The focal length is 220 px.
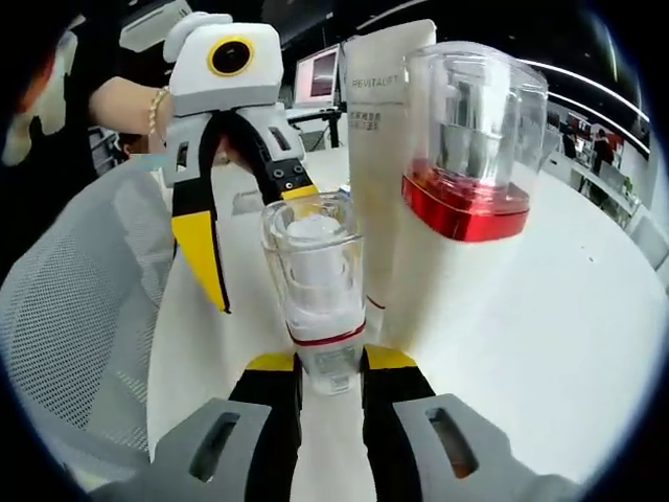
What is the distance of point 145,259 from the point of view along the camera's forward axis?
23.9cm

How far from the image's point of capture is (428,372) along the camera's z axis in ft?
0.421

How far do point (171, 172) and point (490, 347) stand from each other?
0.252 m

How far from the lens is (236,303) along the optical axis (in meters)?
0.195

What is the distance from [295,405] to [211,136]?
0.524 feet

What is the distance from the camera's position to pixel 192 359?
0.481 feet

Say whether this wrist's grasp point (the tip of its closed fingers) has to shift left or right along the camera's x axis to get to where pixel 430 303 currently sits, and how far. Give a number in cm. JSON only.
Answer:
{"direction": "right", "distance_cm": 2.1}

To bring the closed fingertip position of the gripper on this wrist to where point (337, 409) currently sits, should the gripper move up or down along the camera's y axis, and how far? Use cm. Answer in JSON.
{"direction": "down", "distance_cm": 4.6}

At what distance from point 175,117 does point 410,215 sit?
158 millimetres

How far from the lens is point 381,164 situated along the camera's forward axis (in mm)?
92

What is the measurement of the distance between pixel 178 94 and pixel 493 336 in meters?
0.290

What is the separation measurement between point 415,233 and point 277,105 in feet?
0.475

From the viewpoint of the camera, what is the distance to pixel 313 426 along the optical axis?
10.8cm

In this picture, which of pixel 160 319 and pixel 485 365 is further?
pixel 160 319

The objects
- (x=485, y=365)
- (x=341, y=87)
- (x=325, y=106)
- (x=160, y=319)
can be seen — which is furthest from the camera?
(x=325, y=106)

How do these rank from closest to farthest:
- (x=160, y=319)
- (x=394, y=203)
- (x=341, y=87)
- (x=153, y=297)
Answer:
(x=394, y=203), (x=160, y=319), (x=153, y=297), (x=341, y=87)

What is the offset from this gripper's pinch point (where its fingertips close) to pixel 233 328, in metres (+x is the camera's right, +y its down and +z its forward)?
(-0.096, 0.012, 0.045)

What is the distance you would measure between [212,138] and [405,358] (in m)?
0.176

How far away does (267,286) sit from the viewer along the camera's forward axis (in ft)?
0.693

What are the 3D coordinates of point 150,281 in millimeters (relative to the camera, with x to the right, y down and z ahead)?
(-249, 41, 228)

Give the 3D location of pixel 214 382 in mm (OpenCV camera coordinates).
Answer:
(-89, 100, 132)

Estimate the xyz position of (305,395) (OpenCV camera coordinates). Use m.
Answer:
(-0.017, 0.096, 0.126)

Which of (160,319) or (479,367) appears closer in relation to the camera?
(479,367)

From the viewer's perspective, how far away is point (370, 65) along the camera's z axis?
0.072 metres

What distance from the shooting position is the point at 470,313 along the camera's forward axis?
2.74 inches

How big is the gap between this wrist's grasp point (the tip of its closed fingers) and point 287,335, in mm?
61

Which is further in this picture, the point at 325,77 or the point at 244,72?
the point at 325,77
